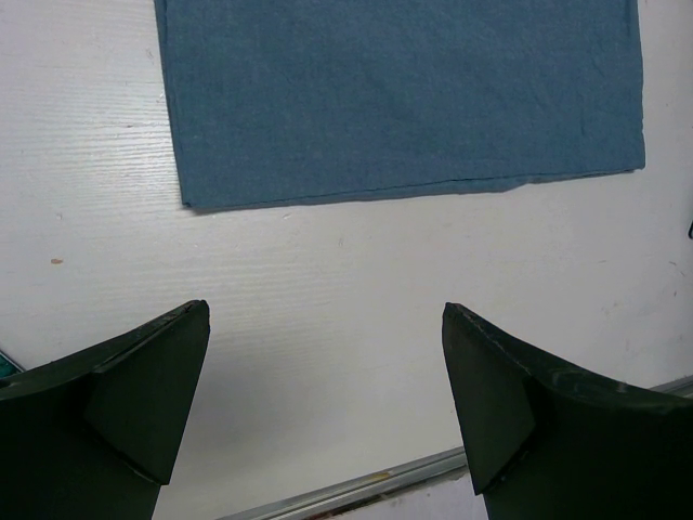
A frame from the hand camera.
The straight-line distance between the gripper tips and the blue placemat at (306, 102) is 228 millimetres.
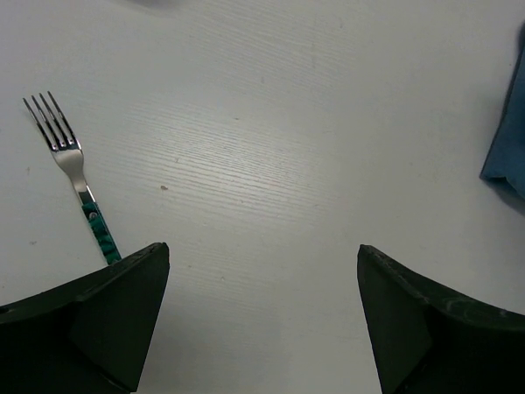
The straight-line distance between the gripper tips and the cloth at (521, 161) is 434 millimetres.
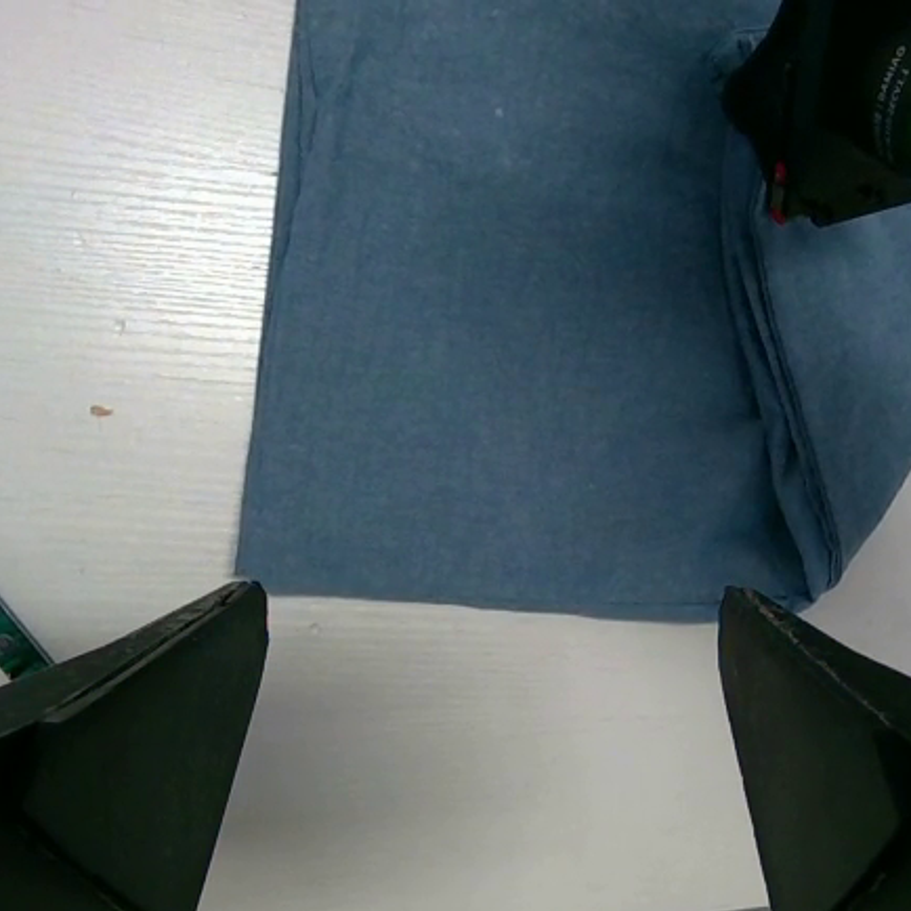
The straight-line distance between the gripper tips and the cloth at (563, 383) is 190 millimetres.
